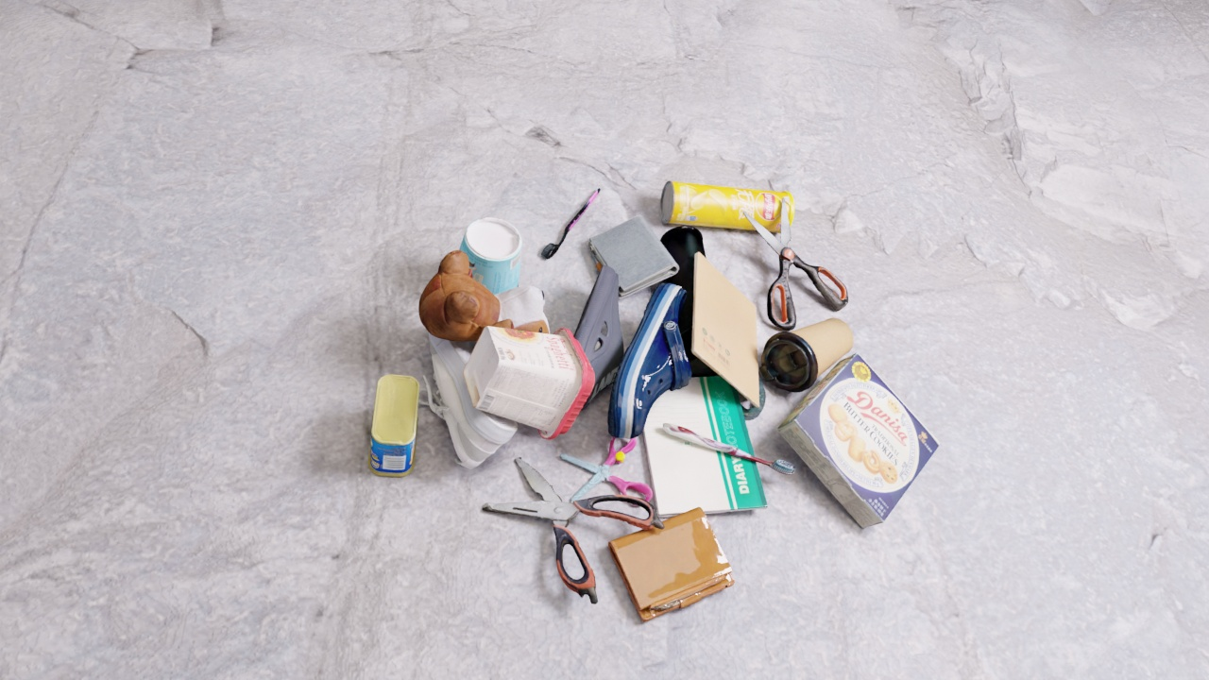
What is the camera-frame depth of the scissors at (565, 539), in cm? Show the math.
Opposite edges: (483, 506), (597, 602)
Real size across the line of sight ≈ 18.4 cm
Apparent size = √((597 − 483)² + (602 − 506)²) = 149 px
Focal length ≈ 870 px
Distance from the camera = focal length × real size ÷ apparent size = 870 × 18.4 ÷ 149 = 107.4 cm
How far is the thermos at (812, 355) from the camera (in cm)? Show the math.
Opposite edges: (760, 369), (853, 344)
Real size across the line of sight ≈ 14.3 cm
Apparent size = √((853 − 760)² + (369 − 344)²) = 96 px
Distance from the camera = focal length × real size ÷ apparent size = 870 × 14.3 ÷ 96 = 129.6 cm
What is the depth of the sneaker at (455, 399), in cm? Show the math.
Opposite edges: (427, 337), (499, 448)
Real size across the line of sight ≈ 17.1 cm
Apparent size = √((499 − 427)² + (448 − 337)²) = 132 px
Distance from the camera = focal length × real size ÷ apparent size = 870 × 17.1 ÷ 132 = 112.7 cm
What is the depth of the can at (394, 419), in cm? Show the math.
Opposite edges: (399, 375), (389, 476)
Real size across the line of sight ≈ 12.5 cm
Apparent size = √((399 − 389)² + (476 − 375)²) = 101 px
Distance from the camera = focal length × real size ÷ apparent size = 870 × 12.5 ÷ 101 = 107.7 cm
